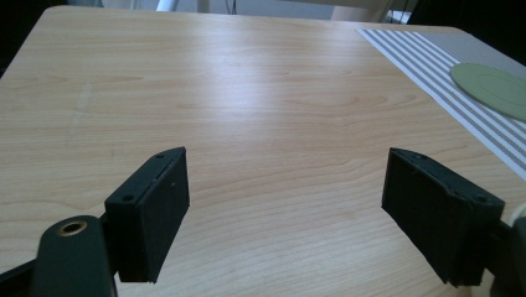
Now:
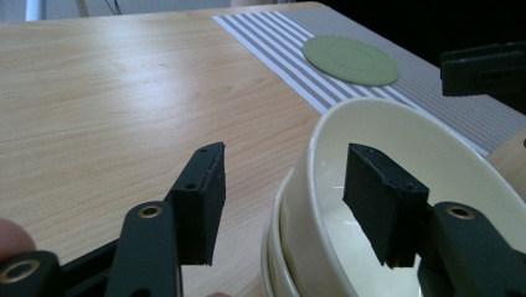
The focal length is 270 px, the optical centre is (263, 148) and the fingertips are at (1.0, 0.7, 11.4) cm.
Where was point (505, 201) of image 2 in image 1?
out of view
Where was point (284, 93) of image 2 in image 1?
[439, 114]
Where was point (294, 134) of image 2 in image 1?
[455, 156]
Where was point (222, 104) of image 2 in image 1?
[381, 113]
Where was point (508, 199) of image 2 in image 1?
out of view
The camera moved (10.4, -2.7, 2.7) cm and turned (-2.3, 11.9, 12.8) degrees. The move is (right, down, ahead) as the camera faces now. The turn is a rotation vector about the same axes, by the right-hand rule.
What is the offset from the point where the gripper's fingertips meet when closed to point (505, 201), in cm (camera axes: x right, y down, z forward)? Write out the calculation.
Same point in image 1: out of view, so can't triangulate
Depth ≈ 14.0 cm
Right of the camera ≈ 12.7 cm
Down from the camera ≈ 2.8 cm
From the fingertips = (right, down, depth) - fingertips = (12.7, 2.8, 14.0) - (1.0, 0.7, 11.4) = (11.7, 2.1, 2.6) cm
If I closed now, would that point be between the fingertips? no
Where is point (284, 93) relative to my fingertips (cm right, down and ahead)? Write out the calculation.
Same point in image 1: (439, 114)
Lens distortion: small
Corrected for the turn = (439, 114) rotated by (2.3, -11.9, -12.8) degrees = (358, 78)
Shift in x = 358 - 284 = 74 px
Pixels from centre = 358 - 263 = 95 px
Depth = (focal length · move right - pixels from centre · move ahead) / shift = (270 · 10.4 - 95 · 2.7) / 74 = (2808 - 256.5) / 74 = 2551.5 / 74 = 34.5 cm
Right of the camera = (x - centre x) · depth / focal length = (284 - 263) · 34.5 / 270 = 2.7 cm
Down from the camera = (y - centre y) · depth / focal length = (93 - 148) · 34.5 / 270 = -7.0 cm
From the fingertips = (right, down, depth) - fingertips = (2.7, -7.0, 34.5) - (1.0, 0.7, 11.4) = (1.7, -7.7, 23.1) cm
If I closed now, would that point be between the fingertips? no
